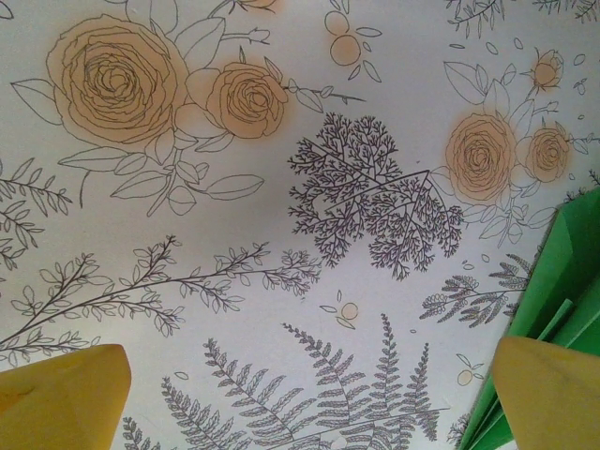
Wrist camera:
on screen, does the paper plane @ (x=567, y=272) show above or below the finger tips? Above
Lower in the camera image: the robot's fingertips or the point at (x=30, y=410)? The point at (x=30, y=410)
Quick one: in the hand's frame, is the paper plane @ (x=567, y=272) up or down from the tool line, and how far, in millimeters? Down 29 mm
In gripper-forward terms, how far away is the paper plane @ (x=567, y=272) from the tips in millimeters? 84 mm
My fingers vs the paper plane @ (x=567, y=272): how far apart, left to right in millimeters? Right 131 mm
